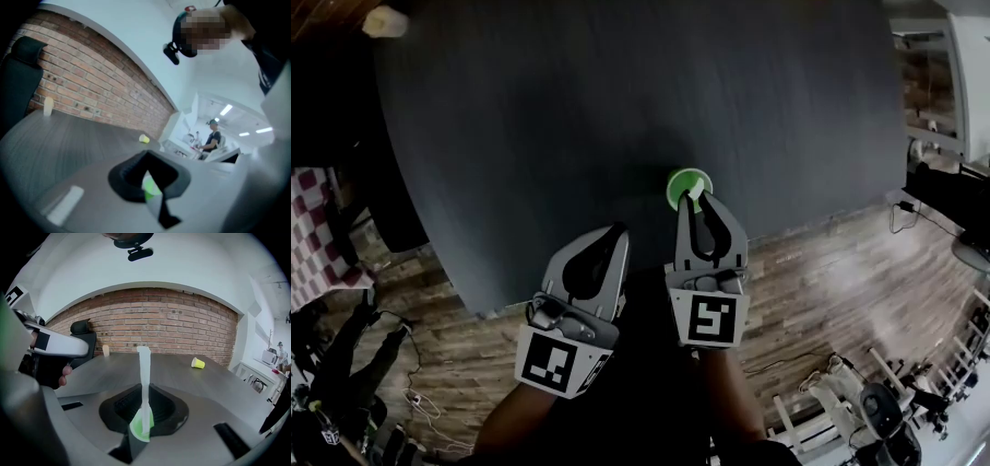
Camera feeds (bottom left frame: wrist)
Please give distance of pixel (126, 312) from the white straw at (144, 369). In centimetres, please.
Estimated: 69 centimetres.
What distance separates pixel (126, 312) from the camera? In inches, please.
I'd say 25 inches.
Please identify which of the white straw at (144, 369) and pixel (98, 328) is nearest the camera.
Going with the white straw at (144, 369).
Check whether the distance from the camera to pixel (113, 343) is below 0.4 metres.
no
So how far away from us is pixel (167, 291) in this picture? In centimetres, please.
Approximately 54 centimetres.
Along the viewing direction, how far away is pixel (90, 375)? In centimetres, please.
Its depth is about 33 centimetres.
